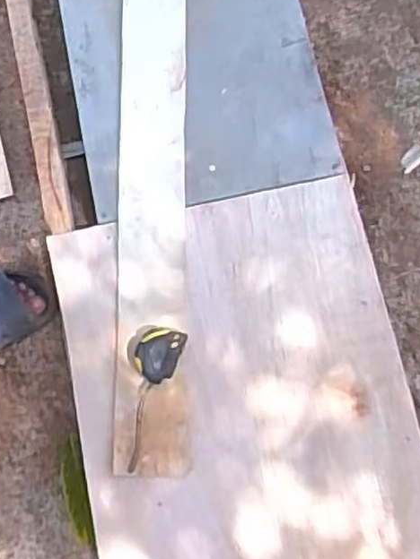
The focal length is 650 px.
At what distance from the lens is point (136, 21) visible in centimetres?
103.3

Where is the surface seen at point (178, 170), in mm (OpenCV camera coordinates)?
(-52, -178, 1014)

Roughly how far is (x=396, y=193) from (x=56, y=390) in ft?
2.119

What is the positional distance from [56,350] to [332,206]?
499mm

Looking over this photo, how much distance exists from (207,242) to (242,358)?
183 mm

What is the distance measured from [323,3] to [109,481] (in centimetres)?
87.5

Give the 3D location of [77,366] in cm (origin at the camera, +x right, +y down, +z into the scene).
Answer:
(-20.0, 12.4, 99.2)

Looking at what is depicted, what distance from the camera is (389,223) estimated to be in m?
1.096

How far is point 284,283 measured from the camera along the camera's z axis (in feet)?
3.298

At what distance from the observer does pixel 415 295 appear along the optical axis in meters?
1.093

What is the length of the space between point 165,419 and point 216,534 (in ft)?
0.560

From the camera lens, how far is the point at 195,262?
1015mm

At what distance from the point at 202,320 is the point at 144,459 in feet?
0.701

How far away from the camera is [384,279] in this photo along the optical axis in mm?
1095

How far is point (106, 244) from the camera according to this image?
3.310ft

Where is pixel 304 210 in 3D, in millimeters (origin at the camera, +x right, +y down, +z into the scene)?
(147, -114, 1016)

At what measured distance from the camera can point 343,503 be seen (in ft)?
3.240

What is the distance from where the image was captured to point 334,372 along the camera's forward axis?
99.6 cm
